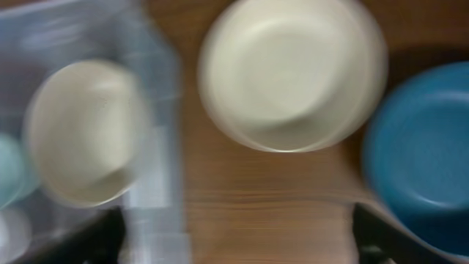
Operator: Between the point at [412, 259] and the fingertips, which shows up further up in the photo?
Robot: the fingertips
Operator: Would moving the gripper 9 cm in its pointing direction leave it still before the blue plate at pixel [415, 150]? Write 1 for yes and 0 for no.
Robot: 1
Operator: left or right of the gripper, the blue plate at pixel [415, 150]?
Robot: right
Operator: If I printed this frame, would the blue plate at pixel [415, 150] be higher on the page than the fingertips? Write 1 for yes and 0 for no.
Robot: 1
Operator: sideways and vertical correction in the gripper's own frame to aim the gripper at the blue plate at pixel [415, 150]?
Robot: right: 22.7 cm, down: 7.2 cm
